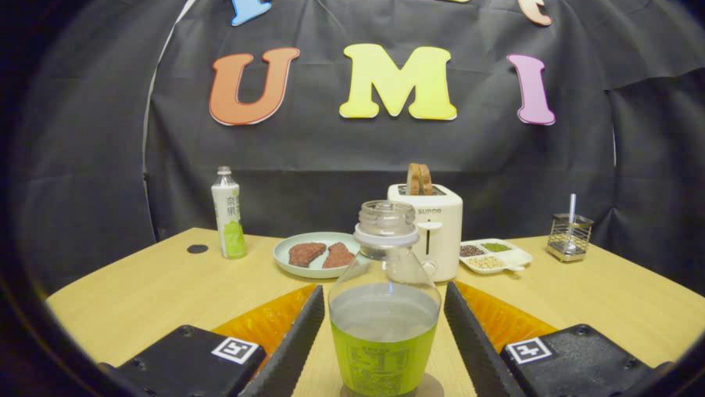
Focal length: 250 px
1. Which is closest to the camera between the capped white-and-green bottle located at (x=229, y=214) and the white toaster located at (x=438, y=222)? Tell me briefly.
The white toaster, it seems.
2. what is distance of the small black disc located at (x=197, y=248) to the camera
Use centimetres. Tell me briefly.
Roughly 51 centimetres.
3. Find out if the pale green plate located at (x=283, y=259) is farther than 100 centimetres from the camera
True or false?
false
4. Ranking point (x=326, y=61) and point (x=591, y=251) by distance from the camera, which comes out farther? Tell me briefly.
I think point (x=326, y=61).
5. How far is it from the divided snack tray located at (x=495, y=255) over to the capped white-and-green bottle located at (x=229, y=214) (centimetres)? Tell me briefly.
My estimate is 55 centimetres.
